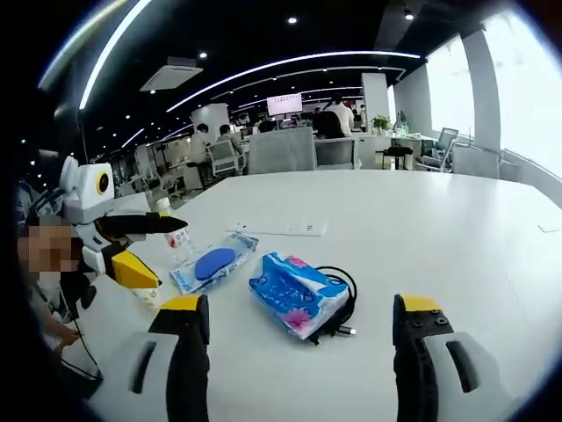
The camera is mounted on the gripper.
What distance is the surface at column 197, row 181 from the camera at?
3.95 m
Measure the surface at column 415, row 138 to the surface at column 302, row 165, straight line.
2.33 m
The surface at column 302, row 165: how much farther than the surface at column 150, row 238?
0.63 m
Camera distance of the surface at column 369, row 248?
0.40 m
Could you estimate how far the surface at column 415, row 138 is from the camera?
2.31 m
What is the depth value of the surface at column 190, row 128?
4.96 m
